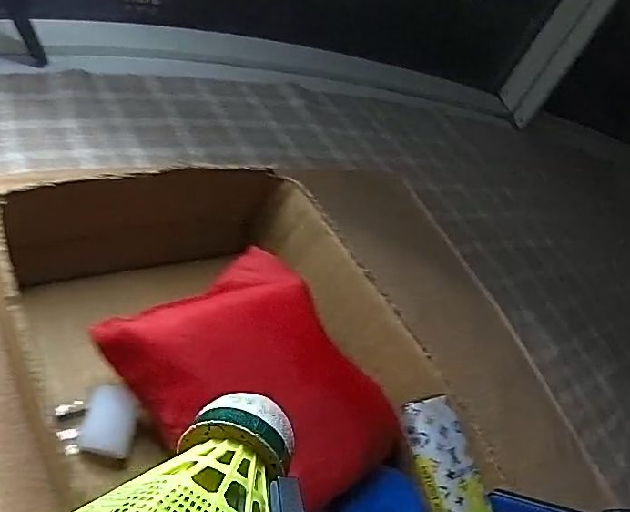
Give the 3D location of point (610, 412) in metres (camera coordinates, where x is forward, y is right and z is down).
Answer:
(0.433, 0.265, 0.127)

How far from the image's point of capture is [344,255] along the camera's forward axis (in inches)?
11.66

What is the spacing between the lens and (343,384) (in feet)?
0.823

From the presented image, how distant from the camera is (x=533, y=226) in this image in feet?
1.995

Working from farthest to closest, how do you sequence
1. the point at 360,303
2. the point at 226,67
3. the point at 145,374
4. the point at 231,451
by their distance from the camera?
the point at 226,67 → the point at 360,303 → the point at 145,374 → the point at 231,451

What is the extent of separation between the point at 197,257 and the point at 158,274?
2.8 centimetres

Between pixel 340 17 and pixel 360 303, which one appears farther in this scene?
pixel 340 17

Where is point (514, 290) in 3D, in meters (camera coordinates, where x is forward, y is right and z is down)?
(0.485, 0.181, 0.026)

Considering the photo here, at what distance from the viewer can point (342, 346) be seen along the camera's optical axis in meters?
0.297

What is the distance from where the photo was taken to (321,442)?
23.0cm

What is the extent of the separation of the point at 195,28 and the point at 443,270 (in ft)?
1.128

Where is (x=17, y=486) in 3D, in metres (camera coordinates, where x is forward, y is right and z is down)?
(0.194, -0.123, 0.093)

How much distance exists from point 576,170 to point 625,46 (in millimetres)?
323

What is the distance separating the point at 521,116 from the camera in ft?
2.800

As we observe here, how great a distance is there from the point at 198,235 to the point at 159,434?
12.9cm

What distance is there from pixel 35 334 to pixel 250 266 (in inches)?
4.40

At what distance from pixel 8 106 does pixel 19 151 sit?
0.061 meters

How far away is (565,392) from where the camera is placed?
1.366 feet

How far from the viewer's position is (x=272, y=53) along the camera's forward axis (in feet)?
1.918

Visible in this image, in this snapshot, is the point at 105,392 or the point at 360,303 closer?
the point at 105,392

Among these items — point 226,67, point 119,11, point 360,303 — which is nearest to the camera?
point 360,303

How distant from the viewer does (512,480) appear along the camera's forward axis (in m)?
0.319

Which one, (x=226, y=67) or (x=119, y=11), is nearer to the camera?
(x=119, y=11)
